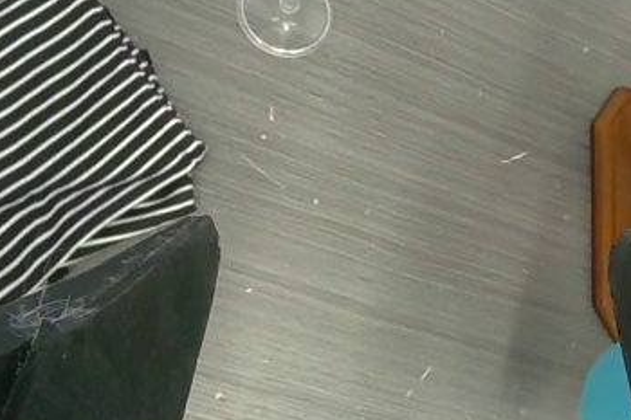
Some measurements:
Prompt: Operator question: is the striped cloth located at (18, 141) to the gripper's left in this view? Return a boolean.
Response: True

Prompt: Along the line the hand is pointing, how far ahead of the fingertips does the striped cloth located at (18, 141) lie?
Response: 18.3 cm.

